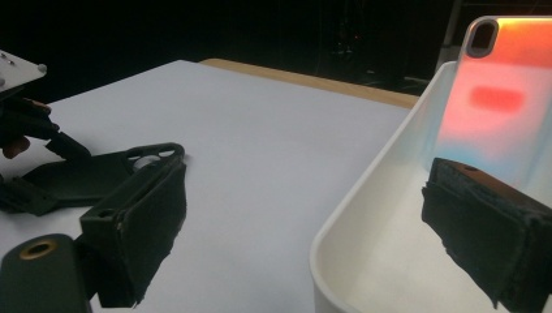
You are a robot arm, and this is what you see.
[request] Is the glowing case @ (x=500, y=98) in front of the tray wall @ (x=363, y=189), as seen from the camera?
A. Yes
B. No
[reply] B
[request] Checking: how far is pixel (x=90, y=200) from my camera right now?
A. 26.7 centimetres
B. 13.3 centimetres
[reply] A
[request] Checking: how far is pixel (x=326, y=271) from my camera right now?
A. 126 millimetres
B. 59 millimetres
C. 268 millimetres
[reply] A
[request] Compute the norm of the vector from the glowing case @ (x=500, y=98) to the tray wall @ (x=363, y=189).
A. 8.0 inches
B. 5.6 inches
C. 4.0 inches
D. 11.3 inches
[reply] A
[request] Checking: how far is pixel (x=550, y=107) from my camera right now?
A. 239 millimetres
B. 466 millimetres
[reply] A
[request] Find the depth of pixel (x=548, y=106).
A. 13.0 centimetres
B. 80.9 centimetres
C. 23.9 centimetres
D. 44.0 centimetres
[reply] C
